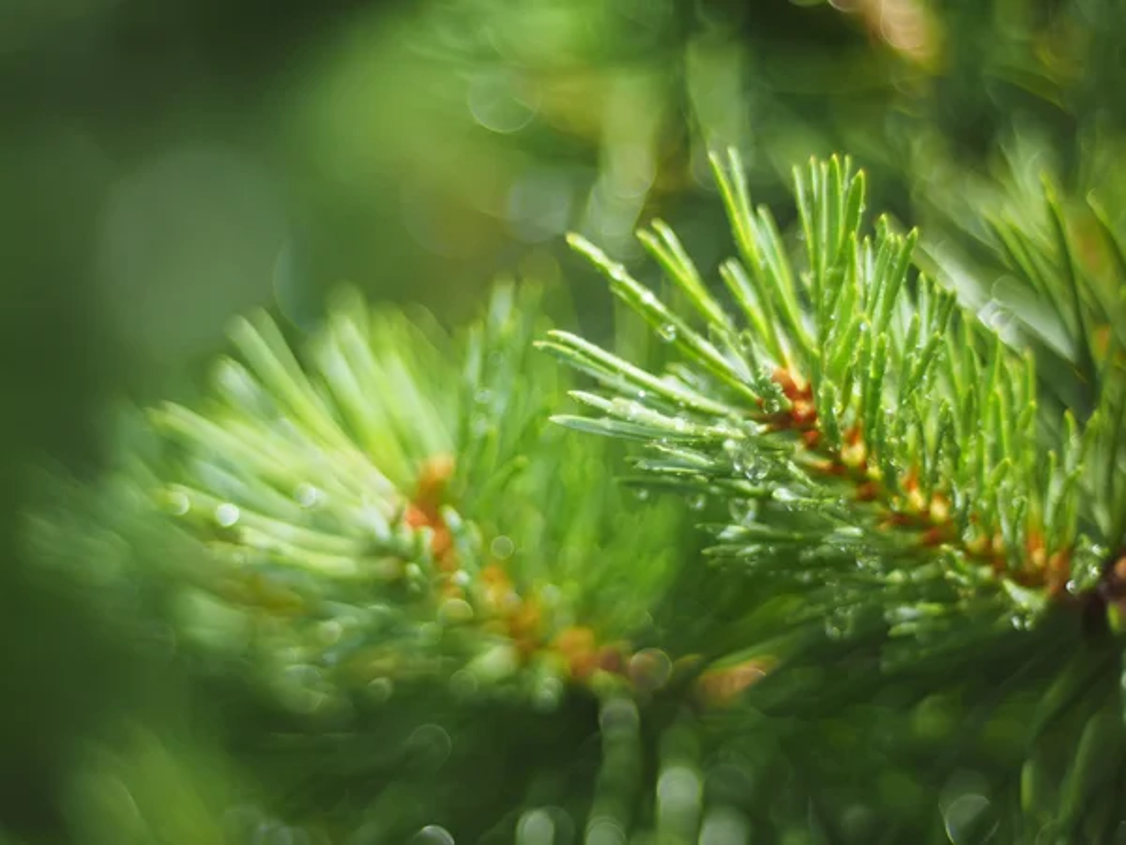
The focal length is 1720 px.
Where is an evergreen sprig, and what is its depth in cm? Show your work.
Pixel: (851, 414)
Edge pixels: (575, 239), (1093, 577)
Span in the image = sqrt((1093 - 575)**2 + (577 - 239)**2) = 619 px
Physical span ~ 8.5 cm
Distance from the camera = focal length * physical span / span in the image = 1720 * 8.5 / 619 = 23.6 cm
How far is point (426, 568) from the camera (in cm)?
27.1
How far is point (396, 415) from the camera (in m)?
0.293
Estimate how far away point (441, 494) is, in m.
0.282
